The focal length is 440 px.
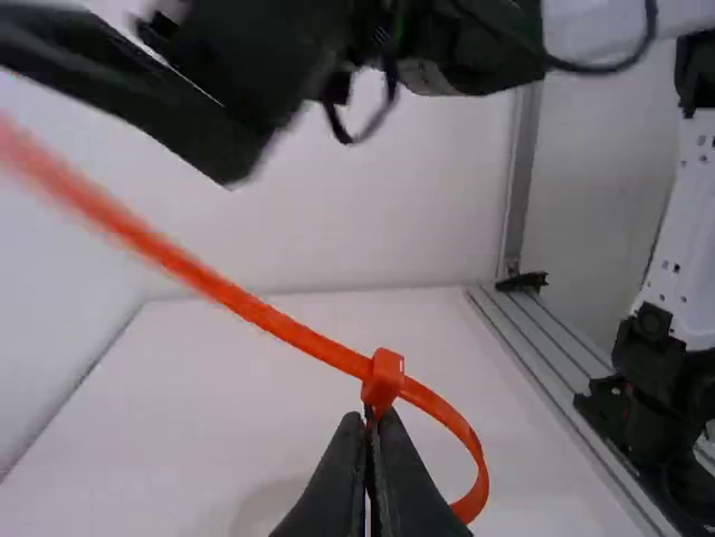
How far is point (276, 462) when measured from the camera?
505mm

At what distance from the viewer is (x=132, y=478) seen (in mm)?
486

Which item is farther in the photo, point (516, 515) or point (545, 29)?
point (516, 515)

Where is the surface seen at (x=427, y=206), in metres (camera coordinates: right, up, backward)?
(0.126, 0.139, -0.918)

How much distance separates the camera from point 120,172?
0.824 meters

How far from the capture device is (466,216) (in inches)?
36.76

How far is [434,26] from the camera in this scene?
204 mm

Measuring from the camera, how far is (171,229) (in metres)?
0.878

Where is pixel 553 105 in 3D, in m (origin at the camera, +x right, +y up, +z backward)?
(0.366, 0.328, -0.851)

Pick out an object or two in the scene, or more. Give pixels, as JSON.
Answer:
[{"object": "cable tie", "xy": [280, 326]}]

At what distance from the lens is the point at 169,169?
833 mm

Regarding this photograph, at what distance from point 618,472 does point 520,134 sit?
61.6 centimetres

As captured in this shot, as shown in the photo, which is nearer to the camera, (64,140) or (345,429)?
(345,429)

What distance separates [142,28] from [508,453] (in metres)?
0.534

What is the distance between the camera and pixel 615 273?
102.1cm

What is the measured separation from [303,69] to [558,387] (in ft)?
1.909

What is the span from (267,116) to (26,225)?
61.2cm

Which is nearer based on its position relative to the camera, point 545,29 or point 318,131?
point 545,29
